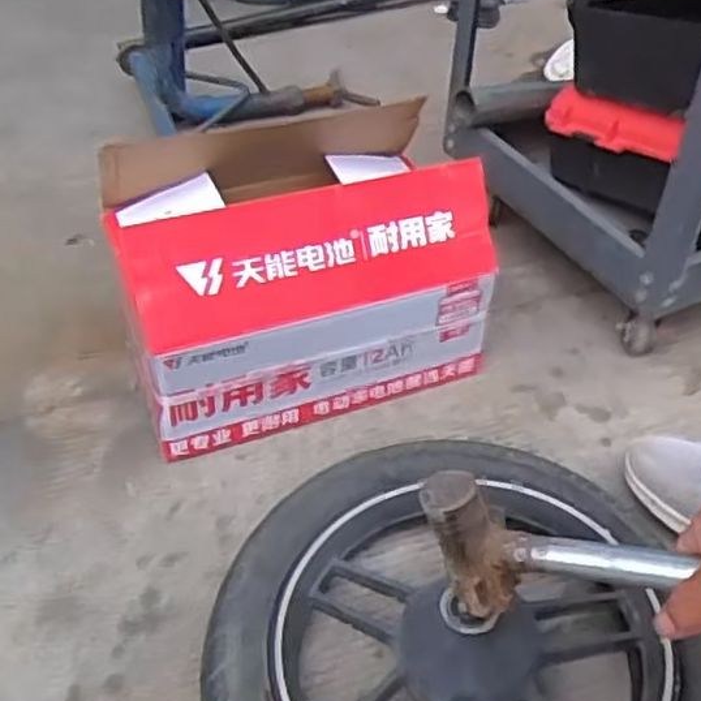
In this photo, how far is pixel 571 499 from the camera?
0.685m

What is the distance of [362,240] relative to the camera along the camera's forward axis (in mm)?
726

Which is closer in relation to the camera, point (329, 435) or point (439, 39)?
point (329, 435)

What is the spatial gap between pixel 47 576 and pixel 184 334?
0.714 ft

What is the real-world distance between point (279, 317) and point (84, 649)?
29.0 centimetres

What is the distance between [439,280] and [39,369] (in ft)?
1.329

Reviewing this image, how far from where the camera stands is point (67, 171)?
1.113 m

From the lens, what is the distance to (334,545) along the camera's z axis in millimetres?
668

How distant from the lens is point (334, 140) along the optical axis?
0.840 m

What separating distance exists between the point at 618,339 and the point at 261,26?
87.9cm

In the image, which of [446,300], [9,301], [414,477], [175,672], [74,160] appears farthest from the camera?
[74,160]

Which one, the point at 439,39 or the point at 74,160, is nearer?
the point at 74,160

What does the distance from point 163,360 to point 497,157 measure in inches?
18.41

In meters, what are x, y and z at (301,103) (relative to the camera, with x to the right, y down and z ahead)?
(-0.071, -0.358, 1.226)

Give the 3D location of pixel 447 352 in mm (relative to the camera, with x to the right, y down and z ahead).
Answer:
(95, 2, 828)

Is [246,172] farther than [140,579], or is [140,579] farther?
[246,172]

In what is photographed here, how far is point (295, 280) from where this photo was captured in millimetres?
710

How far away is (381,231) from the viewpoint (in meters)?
0.732

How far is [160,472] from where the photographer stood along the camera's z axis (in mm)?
768

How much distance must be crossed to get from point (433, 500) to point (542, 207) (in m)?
0.499

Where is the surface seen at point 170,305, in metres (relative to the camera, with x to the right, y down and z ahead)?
(-0.142, -0.036, 0.676)

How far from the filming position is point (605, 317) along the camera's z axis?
0.950m

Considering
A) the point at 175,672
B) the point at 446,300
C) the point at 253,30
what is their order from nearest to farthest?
the point at 175,672, the point at 446,300, the point at 253,30
